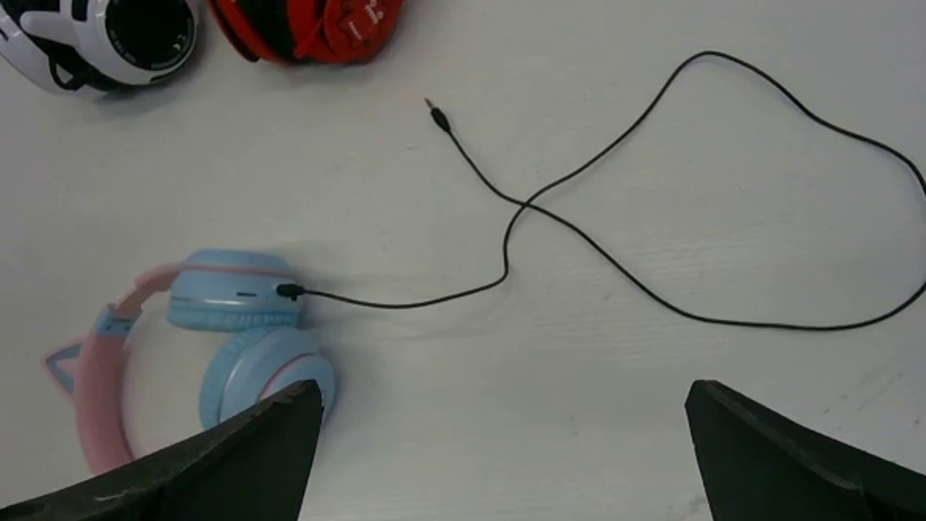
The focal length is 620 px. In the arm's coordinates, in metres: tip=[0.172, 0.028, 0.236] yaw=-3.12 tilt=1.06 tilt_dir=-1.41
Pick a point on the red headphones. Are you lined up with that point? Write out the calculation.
Red headphones: at (325, 2)
Where the gripper would land if lowered vertically: (603, 402)
Error right in the picture ≈ -0.166 m
Error up in the picture ≈ 0.262 m
Picture right, in the arm's axes = (cos(yaw), sin(yaw)) = (cos(-3.12), sin(-3.12)) = (-1.000, -0.022)
Picture up, in the arm's axes = (-sin(yaw), cos(yaw)) = (0.022, -1.000)
Move = error right * picture right + error up * picture up = -0.166 * (-1.000, -0.022) + 0.262 * (0.022, -1.000) = (0.172, -0.258) m
New position = tip + move = (0.172, 0.028) + (0.172, -0.258) = (0.344, -0.230) m
Distance to move = sqrt(0.172^2 + (-0.258)^2) = 0.310 m
Lined up (within 0.02 m)? 0.310 >= 0.02, so no
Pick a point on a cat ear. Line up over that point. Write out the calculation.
Cat ear: at (60, 363)
Where the gripper would land if lowered vertically: (603, 402)
Error right in the picture ≈ -0.392 m
Error up in the picture ≈ 0.032 m
Picture right, in the arm's axes = (cos(yaw), sin(yaw)) = (cos(-3.12), sin(-3.12)) = (-1.000, -0.022)
Picture up, in the arm's axes = (-sin(yaw), cos(yaw)) = (0.022, -1.000)
Move = error right * picture right + error up * picture up = -0.392 * (-1.000, -0.022) + 0.032 * (0.022, -1.000) = (0.393, -0.023) m
New position = tip + move = (0.172, 0.028) + (0.393, -0.023) = (0.565, 0.005) m
Distance to move = sqrt(0.393^2 + (-0.023)^2) = 0.394 m
Lined up before the move (within 0.02 m)? 0.394 >= 0.02, so no
